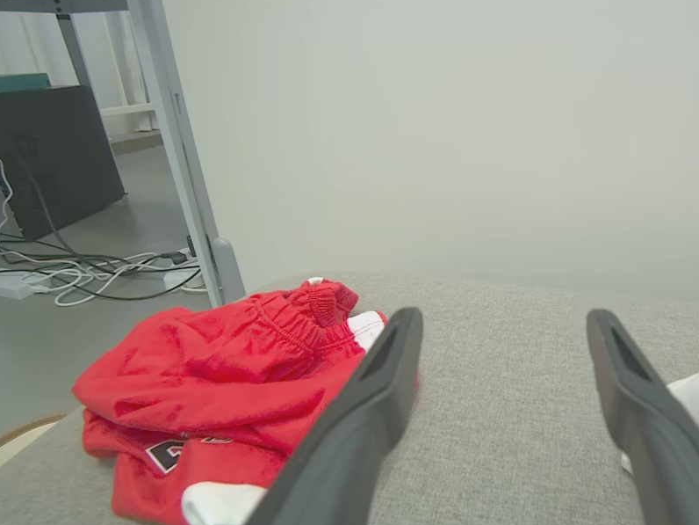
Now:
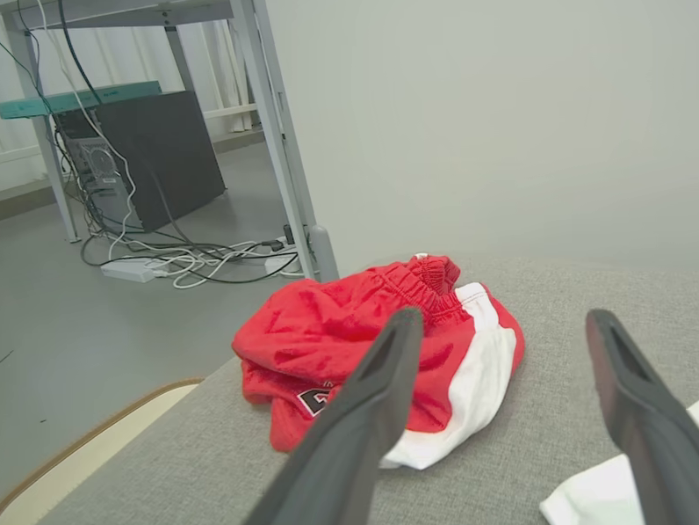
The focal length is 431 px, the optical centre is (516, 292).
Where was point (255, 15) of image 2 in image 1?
[150, 9]
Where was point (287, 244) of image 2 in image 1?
[190, 257]
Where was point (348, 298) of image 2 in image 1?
[219, 332]
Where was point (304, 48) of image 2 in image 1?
[204, 48]
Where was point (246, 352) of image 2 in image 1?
[86, 400]
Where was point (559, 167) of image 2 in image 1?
[479, 185]
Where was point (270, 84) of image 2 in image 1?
[166, 85]
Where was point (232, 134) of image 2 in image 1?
[136, 134]
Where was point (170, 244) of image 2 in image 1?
[54, 256]
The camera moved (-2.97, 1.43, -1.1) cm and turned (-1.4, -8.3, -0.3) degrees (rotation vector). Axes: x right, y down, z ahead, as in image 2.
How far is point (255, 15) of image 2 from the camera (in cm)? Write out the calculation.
Match in image 1: (150, 9)
Lens distortion: too large to triangulate
Depth ≈ 74.9 cm
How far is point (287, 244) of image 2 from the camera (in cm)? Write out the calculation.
Match in image 1: (190, 257)
Lens distortion: small
With the camera's turn undone = (190, 257) rotated by (1.4, 8.3, 0.3) degrees = (279, 249)
Parallax in x = 279 − 287 = -8 px, too small to triangulate
Depth ≈ 138.3 cm
